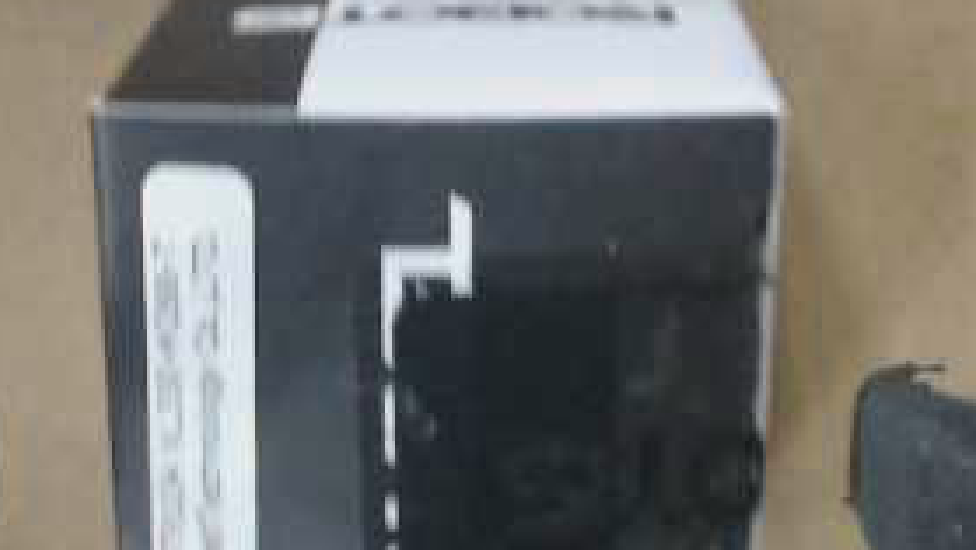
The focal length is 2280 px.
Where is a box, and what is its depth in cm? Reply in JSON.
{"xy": [439, 215], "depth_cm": 15.5}
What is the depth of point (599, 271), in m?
0.156
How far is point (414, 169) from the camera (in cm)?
15.3
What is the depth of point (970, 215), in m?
0.207
